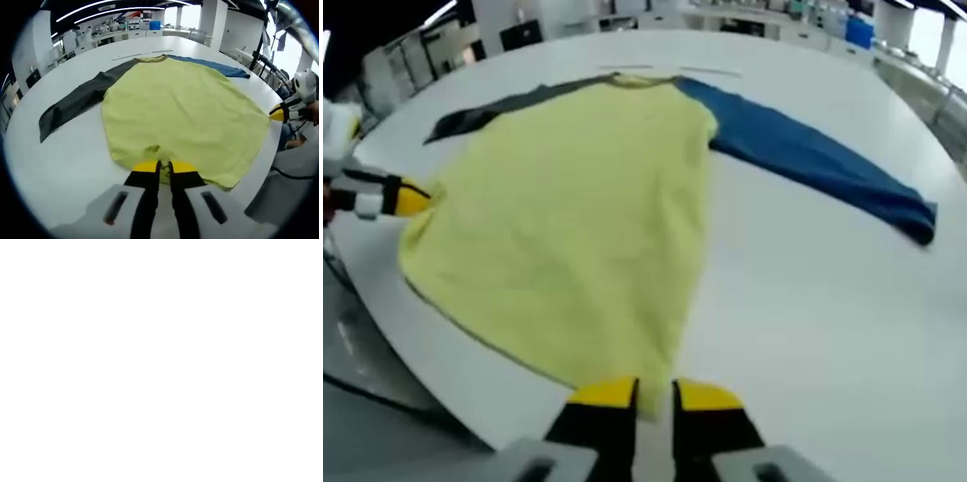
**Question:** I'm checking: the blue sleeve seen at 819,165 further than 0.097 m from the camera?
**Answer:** yep

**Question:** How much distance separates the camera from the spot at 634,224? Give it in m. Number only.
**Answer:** 0.194

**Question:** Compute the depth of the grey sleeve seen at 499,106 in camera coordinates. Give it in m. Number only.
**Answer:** 0.410

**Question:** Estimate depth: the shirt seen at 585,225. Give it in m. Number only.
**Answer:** 0.199

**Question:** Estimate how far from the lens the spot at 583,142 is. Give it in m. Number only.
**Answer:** 0.264

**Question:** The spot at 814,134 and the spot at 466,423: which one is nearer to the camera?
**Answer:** spot at 466,423

